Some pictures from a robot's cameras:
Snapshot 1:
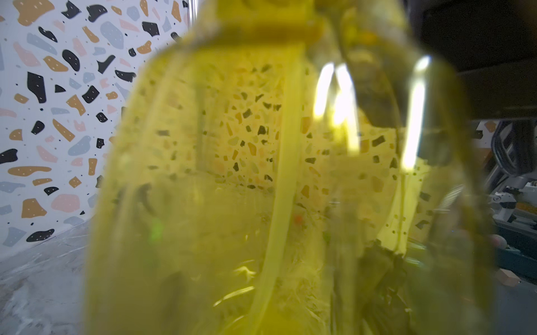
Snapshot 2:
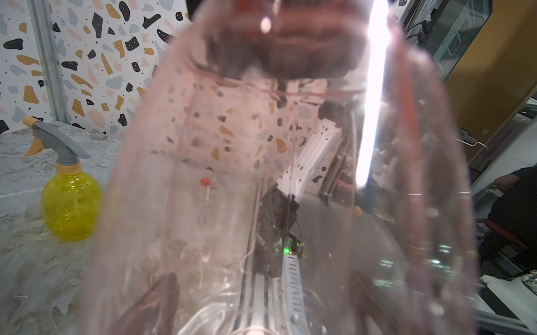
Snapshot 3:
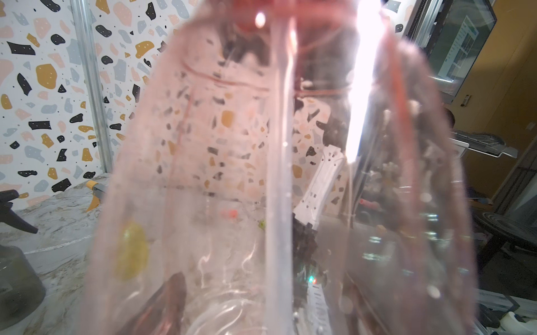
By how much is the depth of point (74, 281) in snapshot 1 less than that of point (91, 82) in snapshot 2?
228mm

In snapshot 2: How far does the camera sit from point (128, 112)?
about 665mm

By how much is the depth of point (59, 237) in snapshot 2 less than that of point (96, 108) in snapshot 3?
350mm

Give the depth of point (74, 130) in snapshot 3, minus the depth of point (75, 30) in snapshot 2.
90mm

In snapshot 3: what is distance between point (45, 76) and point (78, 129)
about 166mm

